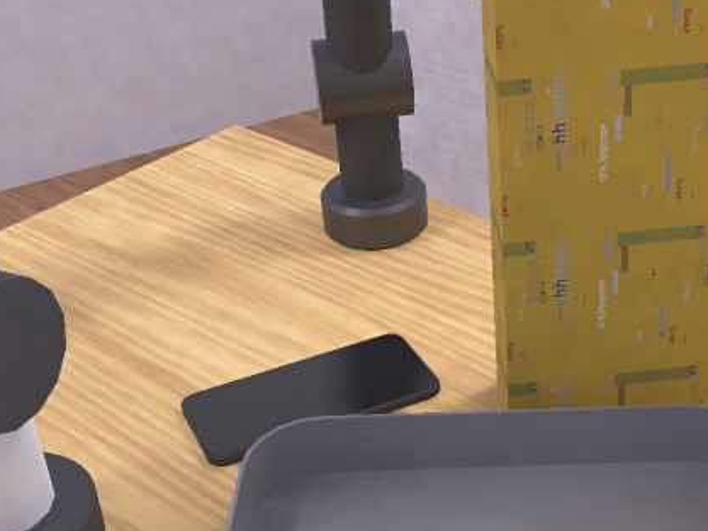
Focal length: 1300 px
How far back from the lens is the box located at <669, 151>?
67.6 cm

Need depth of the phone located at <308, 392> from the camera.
81.3 cm

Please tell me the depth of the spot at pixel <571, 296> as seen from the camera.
71.8 cm

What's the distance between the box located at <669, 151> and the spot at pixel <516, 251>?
9.7 cm

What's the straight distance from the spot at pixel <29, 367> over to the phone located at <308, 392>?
21.4 cm

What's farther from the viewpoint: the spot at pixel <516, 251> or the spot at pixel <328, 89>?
the spot at pixel <328, 89>

